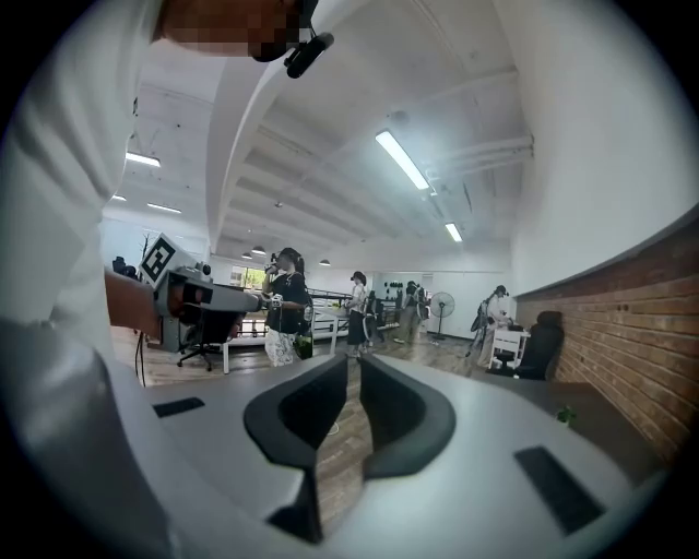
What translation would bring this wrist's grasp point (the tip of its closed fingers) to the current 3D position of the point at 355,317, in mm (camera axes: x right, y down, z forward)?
(9, 740, 2815)

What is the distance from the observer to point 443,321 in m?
4.77

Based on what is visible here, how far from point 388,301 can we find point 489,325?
3.41m

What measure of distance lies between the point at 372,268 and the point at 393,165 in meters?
3.83

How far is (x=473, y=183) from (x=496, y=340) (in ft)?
8.29

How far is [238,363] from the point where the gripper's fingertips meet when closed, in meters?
2.62

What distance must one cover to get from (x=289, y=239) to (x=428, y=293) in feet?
17.90

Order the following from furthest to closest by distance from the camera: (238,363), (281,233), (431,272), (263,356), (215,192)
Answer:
(281,233) → (431,272) → (263,356) → (238,363) → (215,192)

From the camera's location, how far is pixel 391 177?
2942 millimetres

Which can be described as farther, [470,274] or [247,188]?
[470,274]

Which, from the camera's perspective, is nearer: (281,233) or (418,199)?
(418,199)

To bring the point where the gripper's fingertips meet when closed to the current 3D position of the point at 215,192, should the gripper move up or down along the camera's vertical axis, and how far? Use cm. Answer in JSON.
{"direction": "up", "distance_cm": 107.1}

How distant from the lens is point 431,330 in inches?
195.52

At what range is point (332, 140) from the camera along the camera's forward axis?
216.2 centimetres

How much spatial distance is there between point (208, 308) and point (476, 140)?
2.81 m

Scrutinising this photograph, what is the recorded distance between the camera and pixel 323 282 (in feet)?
19.01

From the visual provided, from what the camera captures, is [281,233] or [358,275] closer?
[358,275]

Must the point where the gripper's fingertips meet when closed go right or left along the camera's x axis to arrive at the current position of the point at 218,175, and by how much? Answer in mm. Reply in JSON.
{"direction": "left", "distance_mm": 1399}

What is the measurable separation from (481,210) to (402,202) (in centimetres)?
183.7

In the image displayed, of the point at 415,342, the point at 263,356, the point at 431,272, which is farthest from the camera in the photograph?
the point at 431,272

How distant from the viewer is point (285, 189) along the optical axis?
378.3 cm

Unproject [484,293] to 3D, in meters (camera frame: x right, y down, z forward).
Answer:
(3.800, 0.582, 4.117)

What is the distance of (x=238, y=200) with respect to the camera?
13.823ft

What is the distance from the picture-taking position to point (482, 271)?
422.6 centimetres

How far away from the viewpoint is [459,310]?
14.867 ft

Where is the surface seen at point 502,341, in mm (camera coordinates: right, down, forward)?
(1932, 890, 1636)

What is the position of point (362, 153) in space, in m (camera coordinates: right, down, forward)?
(0.110, -2.021, 2.410)
